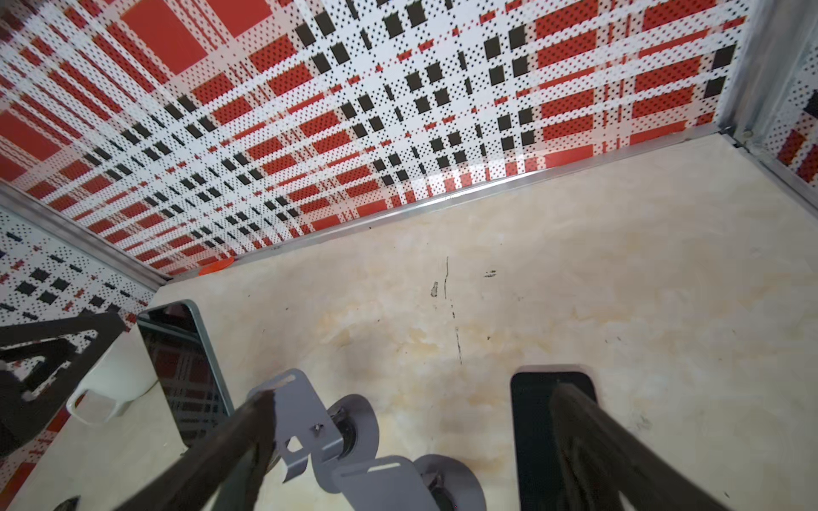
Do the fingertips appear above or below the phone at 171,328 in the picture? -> Below
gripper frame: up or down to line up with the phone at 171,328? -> Down
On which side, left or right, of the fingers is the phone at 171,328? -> Left
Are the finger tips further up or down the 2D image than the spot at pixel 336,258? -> Down
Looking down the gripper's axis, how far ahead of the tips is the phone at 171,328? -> 158 millimeters
